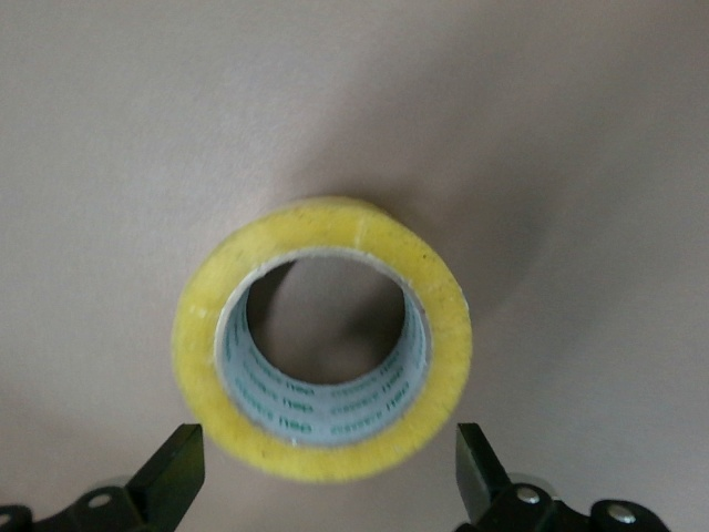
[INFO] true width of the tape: 11 centimeters.
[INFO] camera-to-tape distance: 17 centimeters.
